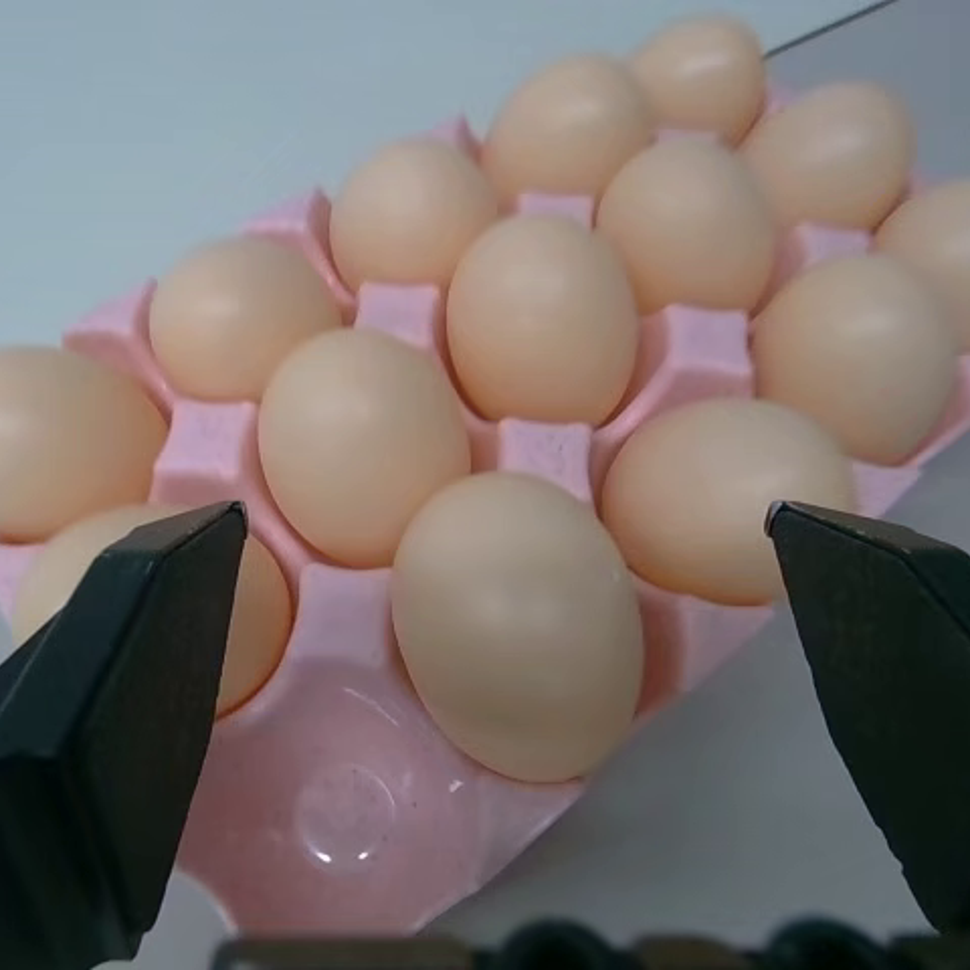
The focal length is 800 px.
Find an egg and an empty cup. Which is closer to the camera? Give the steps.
Egg: pixel (514, 629), depth ≈ 11.5 cm
Empty cup: pixel (336, 811), depth ≈ 14.0 cm
Depths: 11.5 < 14.0
Answer: egg
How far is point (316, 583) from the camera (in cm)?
13.6
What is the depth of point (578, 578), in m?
0.119
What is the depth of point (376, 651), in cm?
13.2
